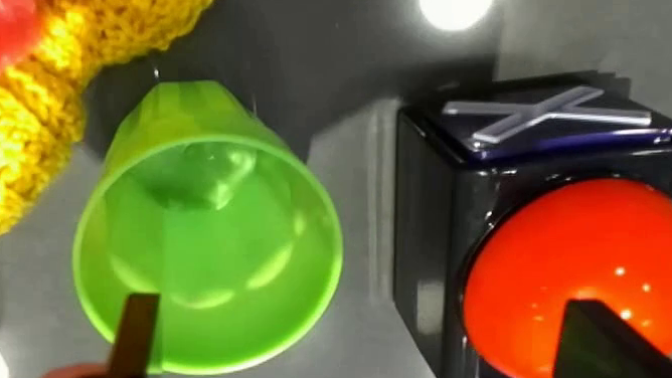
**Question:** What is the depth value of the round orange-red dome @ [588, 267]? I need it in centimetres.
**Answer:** 26.7 cm.

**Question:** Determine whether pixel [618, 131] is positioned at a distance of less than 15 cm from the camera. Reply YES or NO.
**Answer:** NO.

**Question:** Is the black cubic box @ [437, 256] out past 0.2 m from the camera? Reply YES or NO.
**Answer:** YES.

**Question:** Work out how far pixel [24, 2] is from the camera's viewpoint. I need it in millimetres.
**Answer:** 217 mm.

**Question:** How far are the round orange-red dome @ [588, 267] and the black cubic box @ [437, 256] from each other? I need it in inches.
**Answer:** 2.4 in.

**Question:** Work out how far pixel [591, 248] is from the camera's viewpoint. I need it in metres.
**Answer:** 0.268 m.

